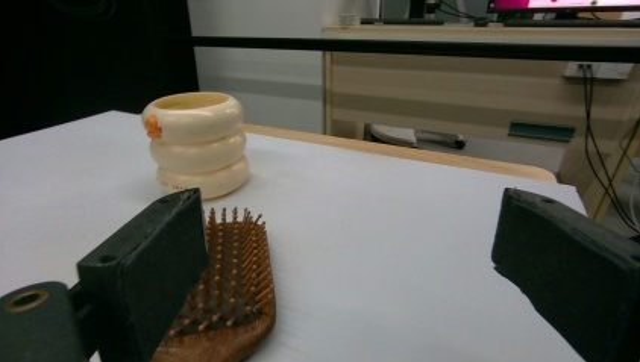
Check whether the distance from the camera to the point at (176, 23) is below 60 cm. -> No.
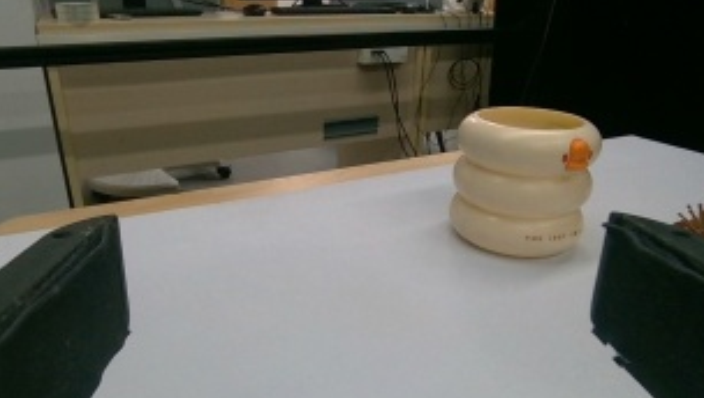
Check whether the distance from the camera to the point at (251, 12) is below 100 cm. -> No.
